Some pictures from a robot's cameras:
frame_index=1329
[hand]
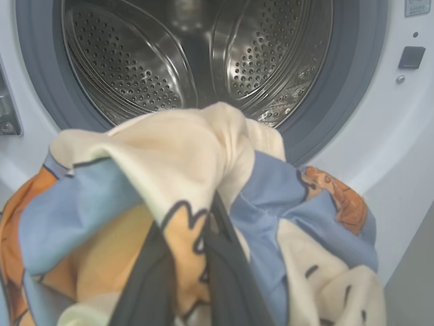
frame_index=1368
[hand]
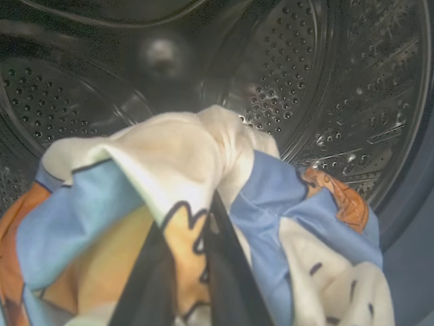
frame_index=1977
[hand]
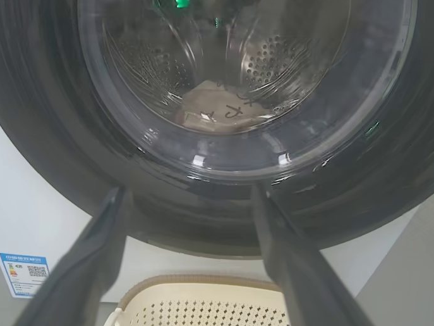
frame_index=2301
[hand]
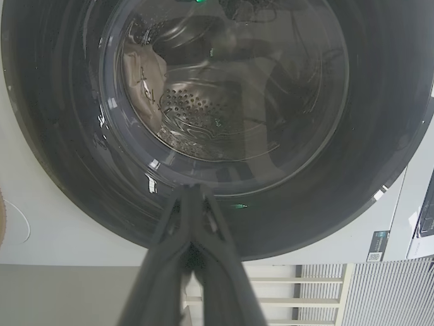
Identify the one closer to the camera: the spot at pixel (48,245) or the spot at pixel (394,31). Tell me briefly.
the spot at pixel (394,31)

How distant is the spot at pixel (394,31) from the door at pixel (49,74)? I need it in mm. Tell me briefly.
It's about 378 mm.

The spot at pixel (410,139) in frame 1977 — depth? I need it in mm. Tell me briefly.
Maybe 334 mm.

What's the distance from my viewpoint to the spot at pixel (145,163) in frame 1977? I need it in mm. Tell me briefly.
Depth: 351 mm.

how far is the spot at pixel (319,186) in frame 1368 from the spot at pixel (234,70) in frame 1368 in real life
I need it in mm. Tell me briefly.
359 mm

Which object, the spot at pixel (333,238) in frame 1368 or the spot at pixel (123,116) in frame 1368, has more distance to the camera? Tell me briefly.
The spot at pixel (123,116) in frame 1368, it's more distant.

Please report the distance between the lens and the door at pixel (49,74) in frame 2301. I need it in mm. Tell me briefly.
343 mm or so.

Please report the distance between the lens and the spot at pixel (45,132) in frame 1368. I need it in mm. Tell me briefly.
It's 441 mm away.

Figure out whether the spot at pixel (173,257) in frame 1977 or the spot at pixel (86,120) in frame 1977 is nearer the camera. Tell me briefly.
the spot at pixel (86,120) in frame 1977

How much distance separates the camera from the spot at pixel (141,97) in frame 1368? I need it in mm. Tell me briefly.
Roughly 465 mm from the viewpoint.

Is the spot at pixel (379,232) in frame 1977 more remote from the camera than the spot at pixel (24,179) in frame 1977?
yes

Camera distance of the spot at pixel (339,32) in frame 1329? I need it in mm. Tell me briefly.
It's about 315 mm away.

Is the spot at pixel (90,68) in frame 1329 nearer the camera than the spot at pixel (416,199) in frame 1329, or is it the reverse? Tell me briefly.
The spot at pixel (416,199) in frame 1329, I think.

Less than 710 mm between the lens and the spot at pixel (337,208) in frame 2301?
yes

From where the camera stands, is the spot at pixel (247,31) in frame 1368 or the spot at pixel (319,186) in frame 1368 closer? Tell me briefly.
The spot at pixel (319,186) in frame 1368, it seems.

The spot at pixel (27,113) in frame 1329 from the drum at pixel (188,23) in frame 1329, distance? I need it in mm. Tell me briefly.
About 420 mm apart.

